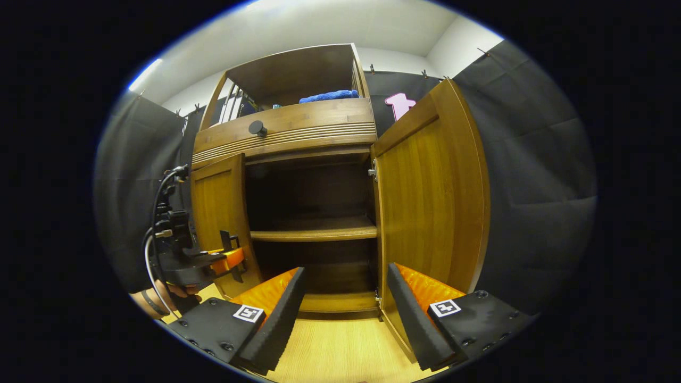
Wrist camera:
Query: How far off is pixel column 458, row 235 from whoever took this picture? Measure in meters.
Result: Looks like 0.120 meters.
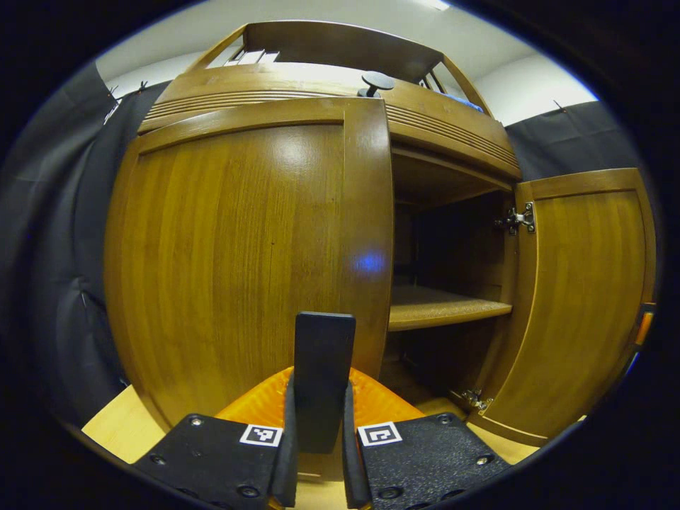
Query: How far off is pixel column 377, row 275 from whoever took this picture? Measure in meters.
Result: Looks like 0.162 meters.
